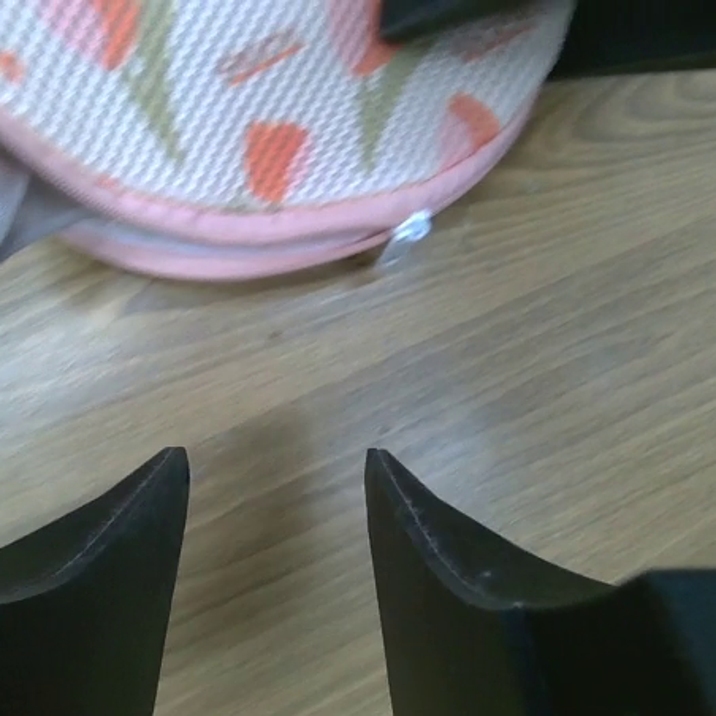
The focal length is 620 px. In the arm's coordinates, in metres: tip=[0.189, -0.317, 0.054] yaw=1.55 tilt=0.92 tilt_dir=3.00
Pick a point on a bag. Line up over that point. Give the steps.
Bag: pixel (190, 138)
Going straight down, the gripper lands at: (261, 453)
Offset right in the image ≈ -0.020 m
Offset up in the image ≈ 0.078 m
Image right, in the arm's axes = (cos(yaw), sin(yaw)) = (cos(1.55), sin(1.55)) = (0.021, 1.000)
Image up, in the arm's axes = (-sin(yaw), cos(yaw)) = (-1.000, 0.021)
Move = offset right · image right + offset up · image up = -0.020 · (0.021, 1.000) + 0.078 · (-1.000, 0.021) = (-0.078, -0.018) m
Goal = tip + move = (0.189, -0.317) + (-0.078, -0.018) = (0.111, -0.335) m
Length of the move = √((-0.078)² + (-0.018)²) = 0.080 m
Lined up before moving (within 0.02 m)? 0.080 ≥ 0.02, so no
